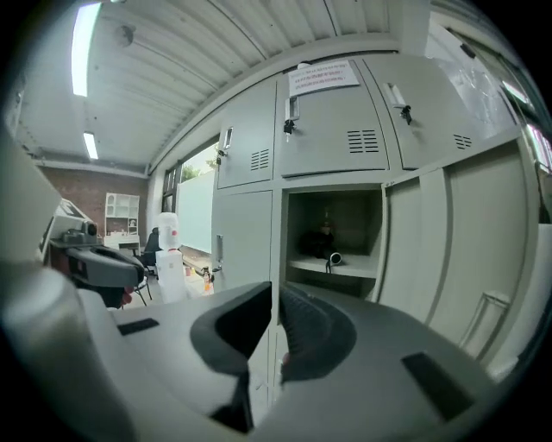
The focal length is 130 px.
How far away does the spot at pixel 224,105 sit from the point where this was shot? [meters] A rough figure will do. Tell me briefly.

Maybe 1.3 meters.

how far is it the spot at pixel 172,211 to the spot at pixel 224,105
[meters] A rough figure will do. Tell me briefly.

Best guess: 2.5 meters.

Which is closest to the camera between the spot at pixel 172,211 and the spot at pixel 345,209? Tell me briefly.

The spot at pixel 345,209 is closest.

distance camera the spot at pixel 205,280
[meters] A rough figure will do. Tell me briefly.

1.6 meters or so.

what depth is the spot at pixel 173,170 at
[meters] A rough figure will do. Tell me briefly.

The spot at pixel 173,170 sits about 2.6 meters away.

